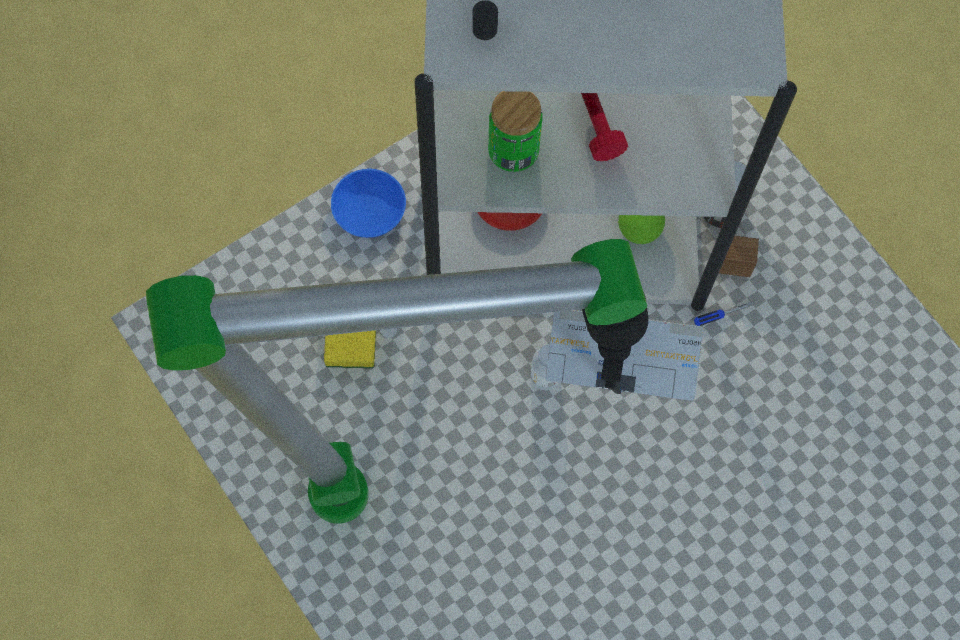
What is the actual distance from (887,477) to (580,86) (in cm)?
85.5

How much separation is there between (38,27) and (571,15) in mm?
1989

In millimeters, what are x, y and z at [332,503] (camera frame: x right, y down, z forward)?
(-200, 248, 1990)

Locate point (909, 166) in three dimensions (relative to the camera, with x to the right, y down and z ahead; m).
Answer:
(0.924, -0.330, 3.161)

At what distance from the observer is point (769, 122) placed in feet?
5.403

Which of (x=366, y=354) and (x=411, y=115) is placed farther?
(x=411, y=115)

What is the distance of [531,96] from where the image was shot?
71.38 inches

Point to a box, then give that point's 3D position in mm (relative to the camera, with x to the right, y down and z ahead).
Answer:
[646, 364], at (199, 53, 1756)

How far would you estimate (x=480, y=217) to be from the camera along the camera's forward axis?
2.230m

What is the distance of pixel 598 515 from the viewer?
2.090 meters

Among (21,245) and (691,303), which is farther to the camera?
(21,245)

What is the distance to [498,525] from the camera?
6.837ft

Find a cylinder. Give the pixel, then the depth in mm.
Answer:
(485, 20), 1573 mm

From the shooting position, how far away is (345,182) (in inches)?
88.31

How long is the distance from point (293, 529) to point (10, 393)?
44.42 inches

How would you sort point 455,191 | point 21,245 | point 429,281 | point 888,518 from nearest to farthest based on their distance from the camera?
point 429,281 < point 455,191 < point 888,518 < point 21,245

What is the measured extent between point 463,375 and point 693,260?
15.28 inches

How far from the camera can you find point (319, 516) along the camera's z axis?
2.077 meters

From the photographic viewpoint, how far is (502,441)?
2.127 m
